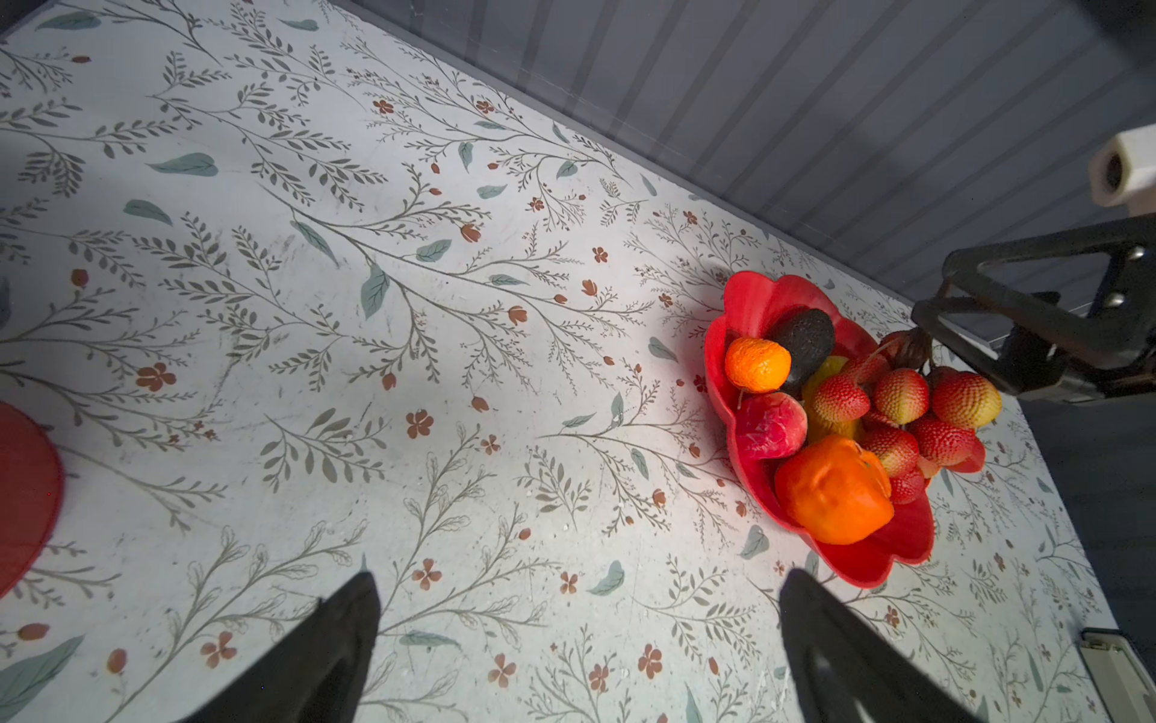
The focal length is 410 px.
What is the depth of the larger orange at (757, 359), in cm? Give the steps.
Real span ≈ 4.1 cm
Endpoints: (754, 392), (760, 339)
Apparent span = √((760 − 754)² + (392 − 339)²) = 53 px
Depth = focal length × real span ÷ apparent span = 410 × 4.1 ÷ 53 = 31.7 cm
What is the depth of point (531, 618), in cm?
23.2
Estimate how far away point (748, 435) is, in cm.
30.3
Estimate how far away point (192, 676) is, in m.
0.171
